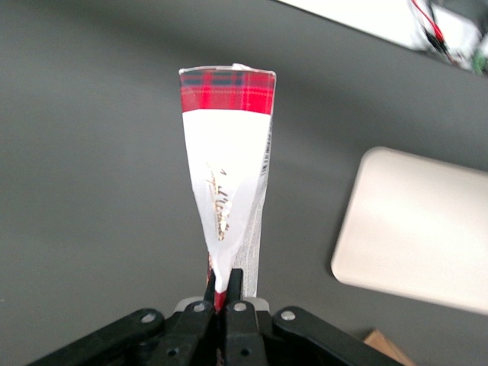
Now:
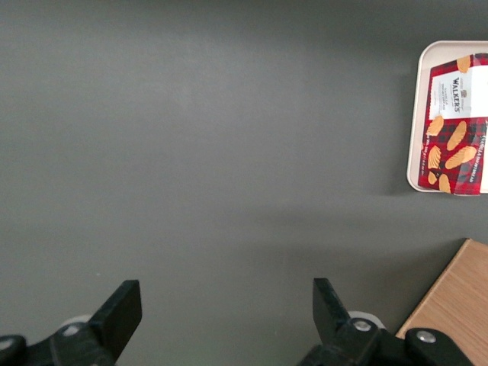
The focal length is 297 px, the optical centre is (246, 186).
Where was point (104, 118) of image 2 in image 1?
[42, 146]
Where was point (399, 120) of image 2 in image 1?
[335, 211]
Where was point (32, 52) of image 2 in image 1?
out of view
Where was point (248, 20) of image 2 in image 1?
hidden
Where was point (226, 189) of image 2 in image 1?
[155, 242]
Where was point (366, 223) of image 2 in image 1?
[285, 300]
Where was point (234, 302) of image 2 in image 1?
hidden
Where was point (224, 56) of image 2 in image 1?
[178, 114]
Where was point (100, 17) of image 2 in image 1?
[56, 45]
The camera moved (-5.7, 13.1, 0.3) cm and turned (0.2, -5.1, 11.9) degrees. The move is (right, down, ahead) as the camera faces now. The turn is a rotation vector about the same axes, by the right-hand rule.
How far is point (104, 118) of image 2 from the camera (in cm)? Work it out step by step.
Match in image 1: (42, 146)
Lens distortion: small
Without the rotation = (42, 146) rotated by (-0.2, 5.1, -11.9) degrees = (75, 187)
Parallax in y = 187 - 118 = 69 px
Pixels from centre = 187 - 186 = 1 px
Depth = (focal length * move down - pixels from centre * move ahead) / parallax = (297 * 13.1 - 1 * 0.3) / 69 = (3890.7 - 0.3) / 69 = 3890.4 / 69 = 56.4 cm
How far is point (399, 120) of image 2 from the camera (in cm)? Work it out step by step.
Match in image 1: (335, 211)
Lens distortion: small
Without the rotation = (335, 211) rotated by (-0.2, 5.1, -11.9) degrees = (368, 191)
Parallax in y = 191 - 120 = 71 px
Pixels from centre = 191 - 186 = 5 px
Depth = (focal length * move down - pixels from centre * move ahead) / parallax = (297 * 13.1 - 5 * 0.3) / 71 = (3890.7 - 1.5) / 71 = 3889.2 / 71 = 54.8 cm
